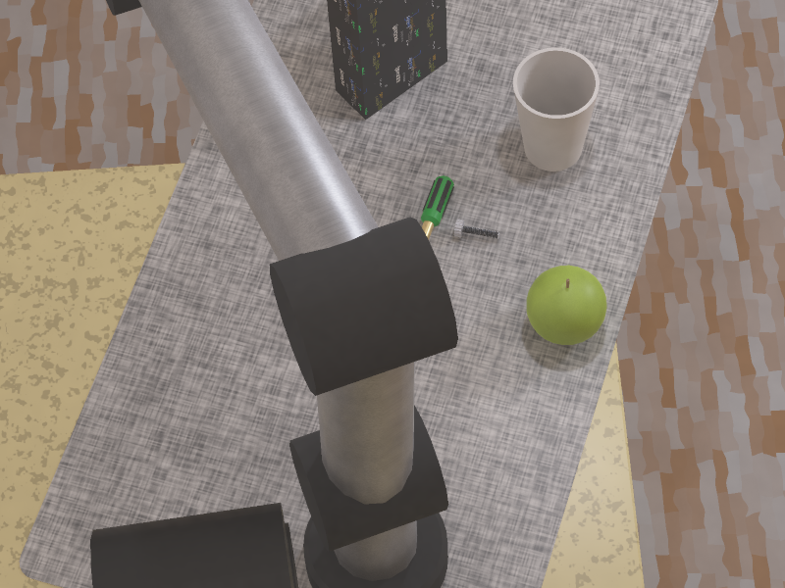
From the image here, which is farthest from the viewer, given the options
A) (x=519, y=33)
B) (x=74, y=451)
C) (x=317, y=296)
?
(x=519, y=33)

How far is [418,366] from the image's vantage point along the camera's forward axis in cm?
183.5

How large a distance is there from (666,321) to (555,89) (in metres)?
0.685

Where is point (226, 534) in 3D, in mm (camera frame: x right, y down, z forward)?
(-93, 135, 1326)

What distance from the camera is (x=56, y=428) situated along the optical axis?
5.969 feet

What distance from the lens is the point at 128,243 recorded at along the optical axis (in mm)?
1900

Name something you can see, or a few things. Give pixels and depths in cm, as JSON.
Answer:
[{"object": "cup", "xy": [554, 95], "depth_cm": 191.0}]

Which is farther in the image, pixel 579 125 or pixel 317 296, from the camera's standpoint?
pixel 579 125

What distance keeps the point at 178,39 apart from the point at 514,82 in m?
0.443

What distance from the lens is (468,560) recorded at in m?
1.753

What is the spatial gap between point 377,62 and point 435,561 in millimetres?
423

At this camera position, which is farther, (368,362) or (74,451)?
(74,451)

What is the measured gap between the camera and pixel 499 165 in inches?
75.76

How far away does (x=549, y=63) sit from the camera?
187.8 cm

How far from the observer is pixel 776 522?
2420mm

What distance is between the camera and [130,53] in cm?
274.0

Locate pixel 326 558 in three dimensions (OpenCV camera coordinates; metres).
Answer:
(-0.048, 0.192, 1.720)

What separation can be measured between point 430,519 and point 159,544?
1.436 feet
